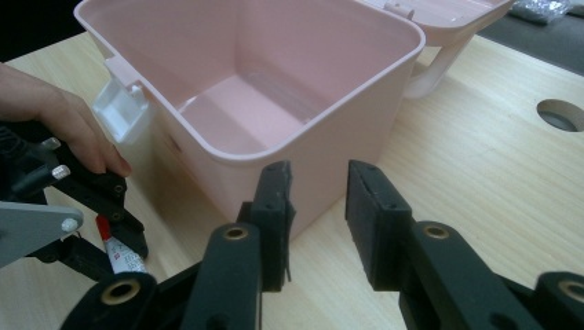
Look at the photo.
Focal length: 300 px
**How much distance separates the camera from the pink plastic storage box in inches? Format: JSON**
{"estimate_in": 13.9}

